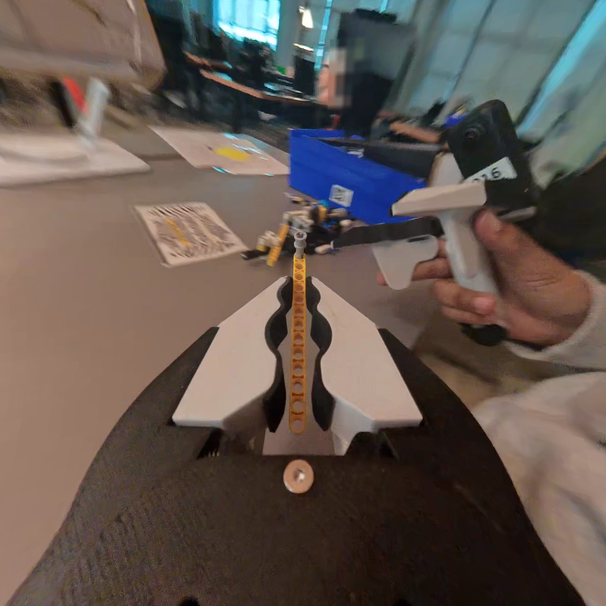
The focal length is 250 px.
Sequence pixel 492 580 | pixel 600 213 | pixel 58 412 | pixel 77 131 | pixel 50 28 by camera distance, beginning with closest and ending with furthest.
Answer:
pixel 492 580
pixel 58 412
pixel 50 28
pixel 77 131
pixel 600 213

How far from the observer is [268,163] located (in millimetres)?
647

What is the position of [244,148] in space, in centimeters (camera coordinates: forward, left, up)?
(69.9, 16.1, 42.5)

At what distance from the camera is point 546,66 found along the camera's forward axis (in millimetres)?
4326

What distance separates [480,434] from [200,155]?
69.9 centimetres

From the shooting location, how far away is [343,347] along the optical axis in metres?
0.087

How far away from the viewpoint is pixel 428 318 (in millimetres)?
313

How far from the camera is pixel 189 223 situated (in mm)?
362

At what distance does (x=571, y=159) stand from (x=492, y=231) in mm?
6084

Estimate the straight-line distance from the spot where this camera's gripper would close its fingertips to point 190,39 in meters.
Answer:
5.112

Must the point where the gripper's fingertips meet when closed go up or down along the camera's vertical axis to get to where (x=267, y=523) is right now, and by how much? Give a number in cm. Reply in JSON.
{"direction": "down", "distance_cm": 5.3}

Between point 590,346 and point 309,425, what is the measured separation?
8.64 inches

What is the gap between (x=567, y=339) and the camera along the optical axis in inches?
7.89

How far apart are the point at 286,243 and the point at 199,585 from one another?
1.083 ft

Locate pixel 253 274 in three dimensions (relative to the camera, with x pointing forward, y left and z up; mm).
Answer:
(308, 60, 34)

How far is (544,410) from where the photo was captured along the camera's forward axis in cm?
17.6

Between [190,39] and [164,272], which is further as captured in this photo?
[190,39]

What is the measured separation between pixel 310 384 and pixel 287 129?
5242mm

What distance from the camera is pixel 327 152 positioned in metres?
0.462

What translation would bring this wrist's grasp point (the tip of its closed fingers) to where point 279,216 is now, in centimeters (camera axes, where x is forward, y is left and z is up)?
(28.7, 4.1, 13.6)

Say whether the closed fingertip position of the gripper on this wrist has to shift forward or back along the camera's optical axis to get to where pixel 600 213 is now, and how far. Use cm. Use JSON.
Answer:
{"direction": "forward", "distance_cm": 136.7}

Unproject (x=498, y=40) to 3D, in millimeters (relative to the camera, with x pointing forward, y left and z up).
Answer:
(4522, -3472, 4662)

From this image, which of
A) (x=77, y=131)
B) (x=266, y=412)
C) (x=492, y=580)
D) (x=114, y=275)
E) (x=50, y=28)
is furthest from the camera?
(x=77, y=131)

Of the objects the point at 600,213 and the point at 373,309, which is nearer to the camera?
the point at 373,309

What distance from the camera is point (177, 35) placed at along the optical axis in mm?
3070

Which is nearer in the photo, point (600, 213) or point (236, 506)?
point (236, 506)

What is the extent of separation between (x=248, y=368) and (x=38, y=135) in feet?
2.288
